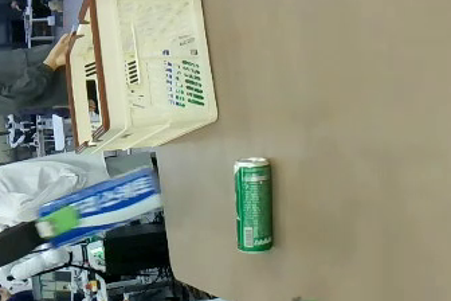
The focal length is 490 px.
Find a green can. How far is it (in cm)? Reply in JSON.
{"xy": [253, 172], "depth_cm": 66.4}
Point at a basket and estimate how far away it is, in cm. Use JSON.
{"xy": [138, 58], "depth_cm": 79.1}
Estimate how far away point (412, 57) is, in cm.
40.2
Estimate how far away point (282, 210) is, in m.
0.67
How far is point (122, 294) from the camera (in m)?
3.73
